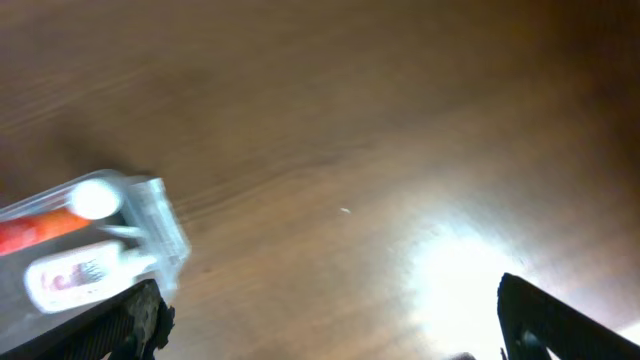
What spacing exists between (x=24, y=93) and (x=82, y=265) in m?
0.20

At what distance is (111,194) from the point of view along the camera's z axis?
0.888 feet

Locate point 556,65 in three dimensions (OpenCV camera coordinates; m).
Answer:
(0.297, -0.141, 0.399)

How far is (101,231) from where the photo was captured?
0.38m

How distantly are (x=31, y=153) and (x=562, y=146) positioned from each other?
2.085 feet

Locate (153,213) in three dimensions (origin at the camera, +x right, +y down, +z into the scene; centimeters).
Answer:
(-16.3, 3.4, 32.2)

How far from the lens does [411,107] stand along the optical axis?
38.9 centimetres

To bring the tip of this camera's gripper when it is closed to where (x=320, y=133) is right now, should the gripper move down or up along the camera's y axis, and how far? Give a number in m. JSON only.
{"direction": "up", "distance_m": 0.088}

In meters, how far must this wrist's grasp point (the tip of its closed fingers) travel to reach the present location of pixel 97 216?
0.26

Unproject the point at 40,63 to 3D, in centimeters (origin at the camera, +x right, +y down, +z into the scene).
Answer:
(-30.2, -12.6, 35.0)

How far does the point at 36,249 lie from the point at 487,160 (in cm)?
54.8

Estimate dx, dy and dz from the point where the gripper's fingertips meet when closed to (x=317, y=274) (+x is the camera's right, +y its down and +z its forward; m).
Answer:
(0.001, 0.084, 0.308)

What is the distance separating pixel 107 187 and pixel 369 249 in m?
0.29

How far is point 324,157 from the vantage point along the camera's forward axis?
1.270ft

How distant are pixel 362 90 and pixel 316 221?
16.5 centimetres

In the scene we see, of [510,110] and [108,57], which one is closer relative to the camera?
[108,57]

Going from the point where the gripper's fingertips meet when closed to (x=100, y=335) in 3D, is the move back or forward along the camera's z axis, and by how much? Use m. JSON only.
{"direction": "back", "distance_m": 0.030}

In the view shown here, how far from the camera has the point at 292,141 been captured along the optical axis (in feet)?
1.25

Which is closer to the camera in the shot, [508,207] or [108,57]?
[108,57]

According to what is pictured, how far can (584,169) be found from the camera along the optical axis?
41.6 cm

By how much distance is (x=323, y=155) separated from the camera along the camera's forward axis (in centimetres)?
38.7

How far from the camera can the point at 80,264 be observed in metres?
0.34

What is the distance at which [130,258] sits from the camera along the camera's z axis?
0.35 m

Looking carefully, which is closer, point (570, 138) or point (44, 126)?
point (44, 126)

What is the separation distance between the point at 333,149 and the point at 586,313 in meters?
0.42
